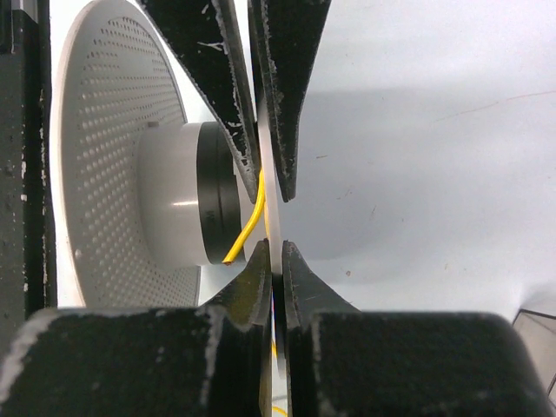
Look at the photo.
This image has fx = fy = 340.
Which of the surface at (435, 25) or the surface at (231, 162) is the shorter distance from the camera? the surface at (231, 162)
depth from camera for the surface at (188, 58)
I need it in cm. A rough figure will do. around 8 cm
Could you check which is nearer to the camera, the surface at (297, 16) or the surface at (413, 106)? the surface at (297, 16)
